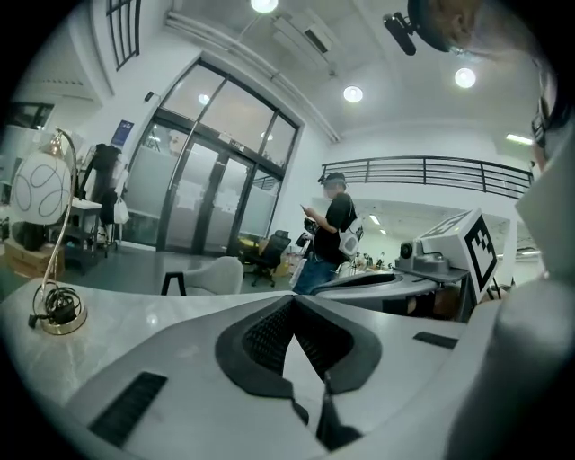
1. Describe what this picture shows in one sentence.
A wide-angle view over a gripper's dark jaws shows a light-coloured table in a bright, high-ceilinged room, with a person in a black shirt standing near tall glass doors.
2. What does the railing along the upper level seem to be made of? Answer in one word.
Metal
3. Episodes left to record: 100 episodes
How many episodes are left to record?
100 episodes
4. Give the depth of the person located at (337, 229) relative to the camera.
1.09 m
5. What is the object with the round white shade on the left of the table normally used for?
It is normally used to give light.
6. From this vantage point, how far off is the spot at (233, 207)?
2.96 m
